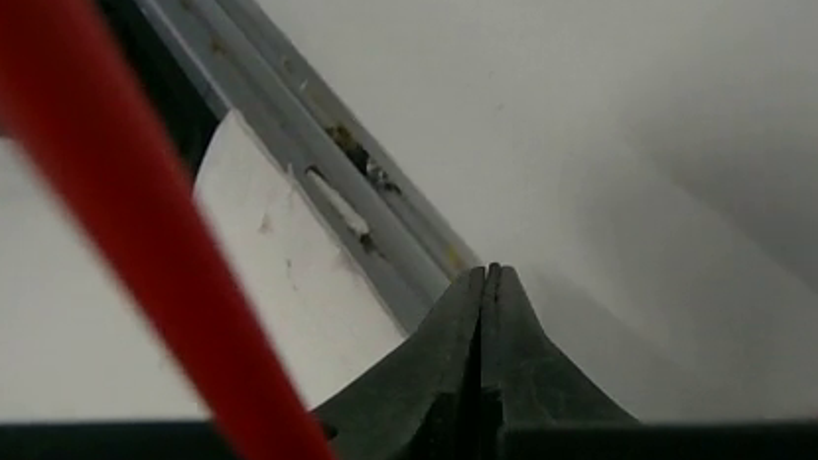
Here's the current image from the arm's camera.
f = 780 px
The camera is 0.141 m above the table.
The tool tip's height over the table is 0.033 m.
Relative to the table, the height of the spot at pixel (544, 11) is 0.000 m.
